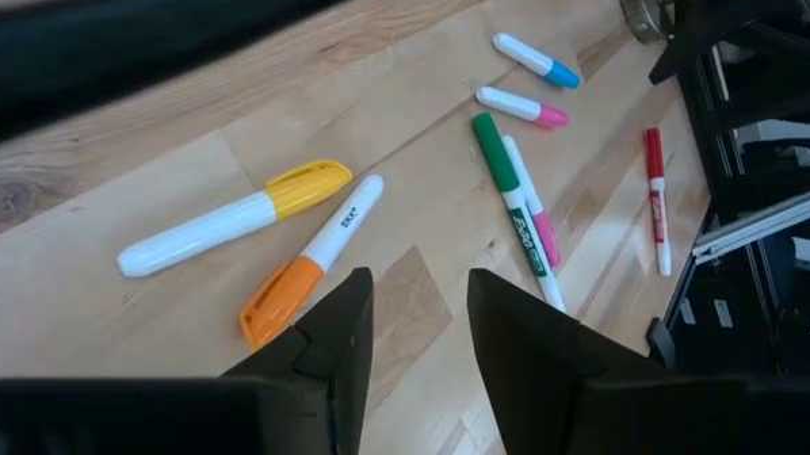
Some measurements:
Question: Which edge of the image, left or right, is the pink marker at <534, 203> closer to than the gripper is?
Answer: Right

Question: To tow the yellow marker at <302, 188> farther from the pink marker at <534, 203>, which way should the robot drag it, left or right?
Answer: Left

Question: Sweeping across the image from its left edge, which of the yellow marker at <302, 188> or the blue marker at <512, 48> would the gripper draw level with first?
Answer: The yellow marker

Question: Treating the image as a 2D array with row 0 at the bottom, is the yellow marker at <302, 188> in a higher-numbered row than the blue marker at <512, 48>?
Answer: No

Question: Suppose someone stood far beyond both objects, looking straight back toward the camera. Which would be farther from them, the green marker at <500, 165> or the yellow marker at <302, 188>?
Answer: The yellow marker

